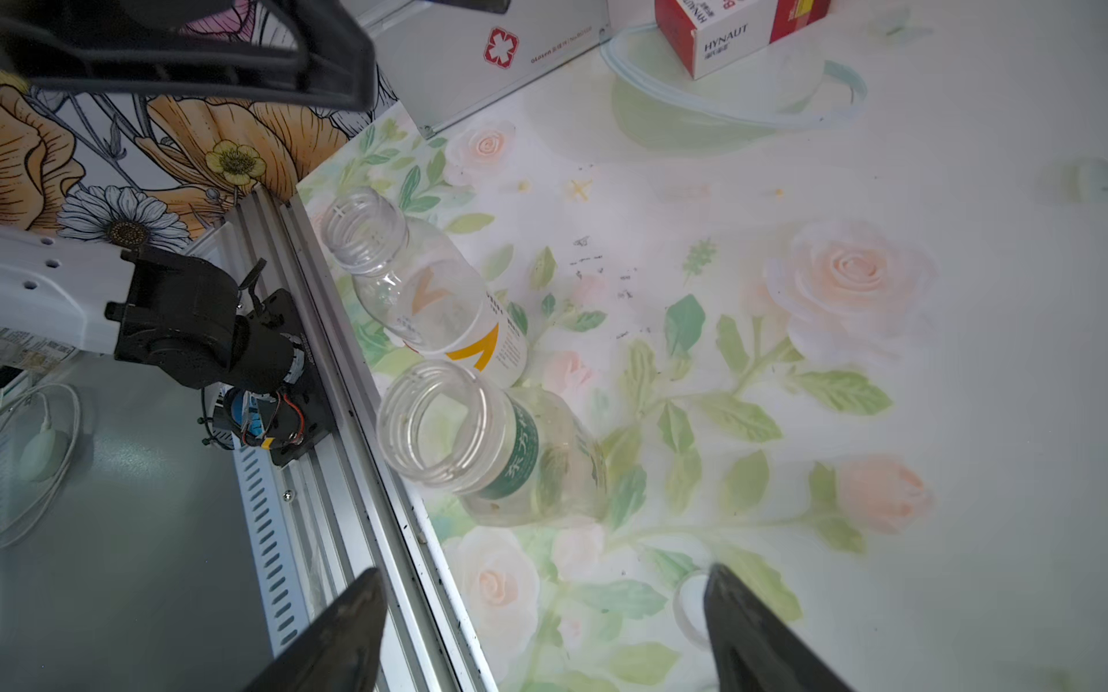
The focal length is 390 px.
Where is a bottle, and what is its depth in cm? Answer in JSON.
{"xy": [421, 289], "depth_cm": 21.9}
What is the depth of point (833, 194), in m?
0.319
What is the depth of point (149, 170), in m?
0.507
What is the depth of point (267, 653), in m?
0.328
